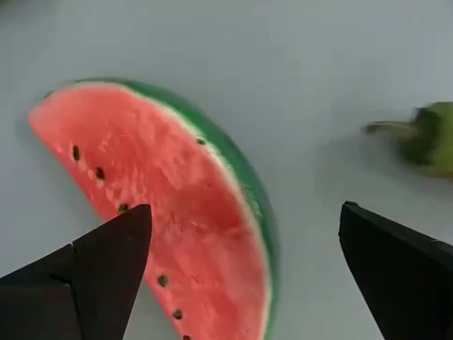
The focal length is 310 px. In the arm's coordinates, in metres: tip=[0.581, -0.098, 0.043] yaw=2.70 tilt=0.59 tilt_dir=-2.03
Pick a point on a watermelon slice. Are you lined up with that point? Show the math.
Watermelon slice: at (143, 152)
Where the gripper would land: (252, 221)
Offset right in the image ≈ -0.040 m
Offset up in the image ≈ 0.025 m
Image right, in the arm's axes = (cos(yaw), sin(yaw)) = (cos(2.70), sin(2.70)) = (-0.904, 0.427)
Image up, in the arm's axes = (-sin(yaw), cos(yaw)) = (-0.427, -0.904)
Move = offset right × image right + offset up × image up = -0.040 × (-0.904, 0.427) + 0.025 × (-0.427, -0.904) = (0.025, -0.040) m
Goal = tip + move = (0.581, -0.098) + (0.025, -0.040) = (0.606, -0.138) m
Distance to move = √(0.025² + (-0.040)²) = 0.047 m
Lined up (within 0.02 m)? 0.047 ≥ 0.02, so no
